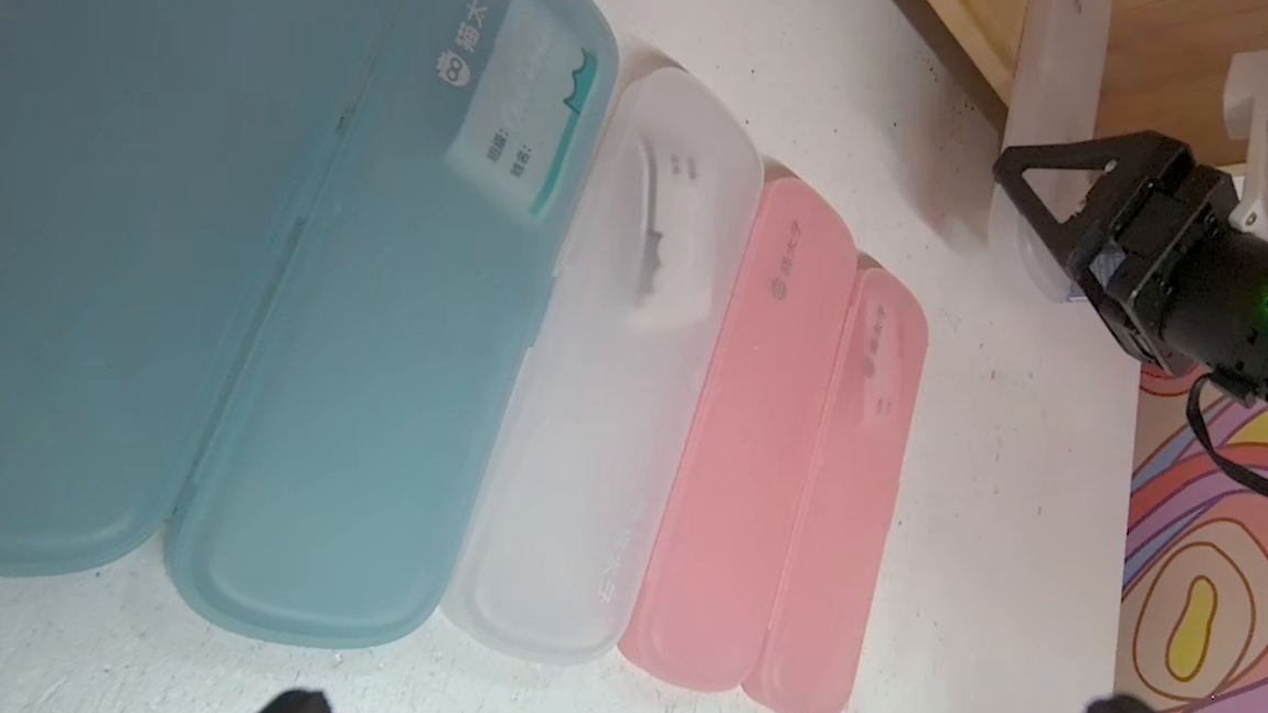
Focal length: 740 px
**Question:** The pink case located at column 704, row 603, length end to end in cm? Leave out the unit.
**Answer:** 21.7

**Question:** depth of the pink case located at column 704, row 603
Give it in cm. Leave out the unit.
**Answer:** 31.2

